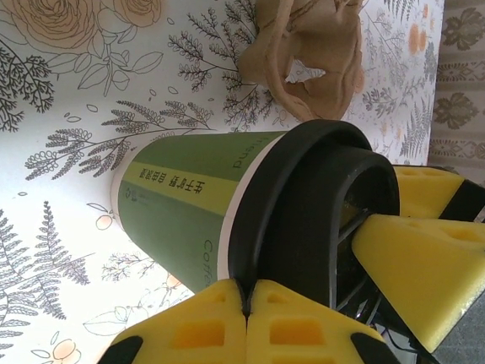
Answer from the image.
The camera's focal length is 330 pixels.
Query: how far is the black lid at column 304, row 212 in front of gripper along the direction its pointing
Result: 0.9 centimeters.
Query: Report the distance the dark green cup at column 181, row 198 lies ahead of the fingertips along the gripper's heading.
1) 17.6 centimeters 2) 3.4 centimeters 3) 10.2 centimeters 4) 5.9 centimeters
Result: 2) 3.4 centimeters
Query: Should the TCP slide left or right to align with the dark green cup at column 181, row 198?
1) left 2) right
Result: 1) left
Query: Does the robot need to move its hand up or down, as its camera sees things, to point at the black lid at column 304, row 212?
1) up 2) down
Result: 1) up
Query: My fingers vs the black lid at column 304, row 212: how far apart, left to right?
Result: Right 1.6 centimeters.
